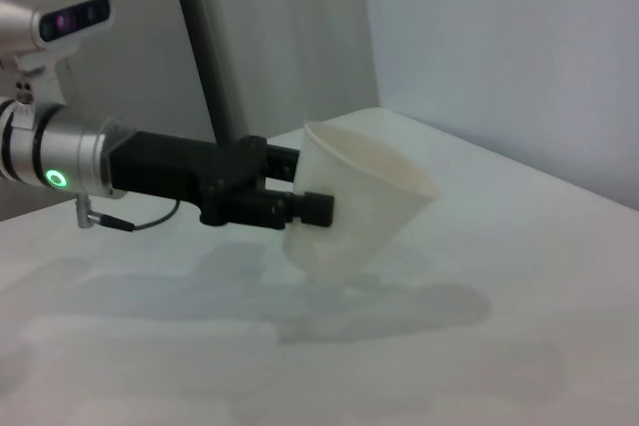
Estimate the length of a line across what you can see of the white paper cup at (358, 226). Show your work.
True span ≈ 9.7 cm
Edge pixels: (348, 277), (375, 141)
Apparent span = √((375 − 348)² + (277 − 141)²) = 139 px
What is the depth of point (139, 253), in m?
0.624
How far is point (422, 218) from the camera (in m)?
0.599
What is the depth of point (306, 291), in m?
0.524
